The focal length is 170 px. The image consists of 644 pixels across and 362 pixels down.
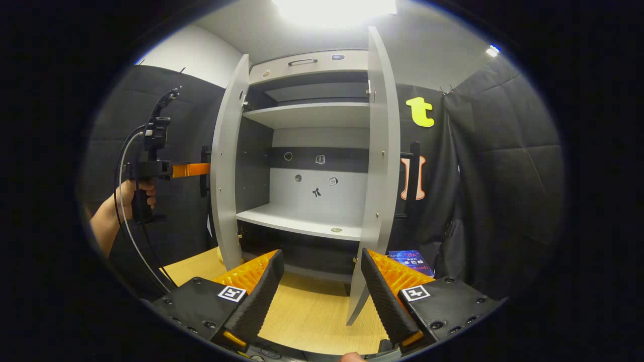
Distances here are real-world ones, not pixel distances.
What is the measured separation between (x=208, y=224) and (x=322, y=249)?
99.6 centimetres

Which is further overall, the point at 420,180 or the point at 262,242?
the point at 420,180

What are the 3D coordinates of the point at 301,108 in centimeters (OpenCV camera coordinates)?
(-6.6, -26.3, 44.0)

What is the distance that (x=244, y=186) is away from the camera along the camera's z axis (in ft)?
1.939

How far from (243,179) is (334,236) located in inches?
16.42

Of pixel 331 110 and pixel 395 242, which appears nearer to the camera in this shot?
pixel 331 110

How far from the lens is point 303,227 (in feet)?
1.665

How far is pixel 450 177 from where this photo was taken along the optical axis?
30.03 inches

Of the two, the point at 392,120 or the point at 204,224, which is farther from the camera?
the point at 204,224

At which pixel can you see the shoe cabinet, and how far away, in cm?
[312, 151], 71.7 cm

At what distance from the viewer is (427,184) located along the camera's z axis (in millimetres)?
836

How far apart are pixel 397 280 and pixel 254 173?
670mm

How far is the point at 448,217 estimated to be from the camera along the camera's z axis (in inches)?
30.23

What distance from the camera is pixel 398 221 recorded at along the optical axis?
894 mm

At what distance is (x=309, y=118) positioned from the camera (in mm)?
544

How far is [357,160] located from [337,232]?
36.1 cm

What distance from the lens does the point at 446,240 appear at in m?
0.748

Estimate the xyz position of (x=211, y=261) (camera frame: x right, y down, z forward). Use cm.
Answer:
(-58.5, 45.4, 60.5)
